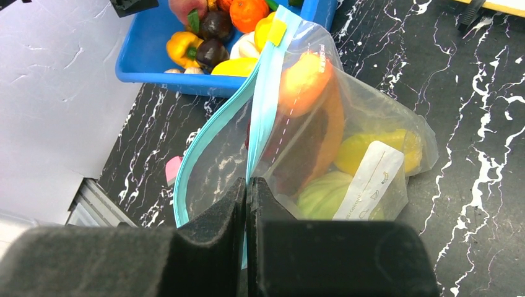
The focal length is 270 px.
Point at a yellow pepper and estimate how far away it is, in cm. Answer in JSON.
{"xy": [182, 44], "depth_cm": 52.0}
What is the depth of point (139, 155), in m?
0.61
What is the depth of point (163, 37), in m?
0.56
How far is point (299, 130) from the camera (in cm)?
16.7
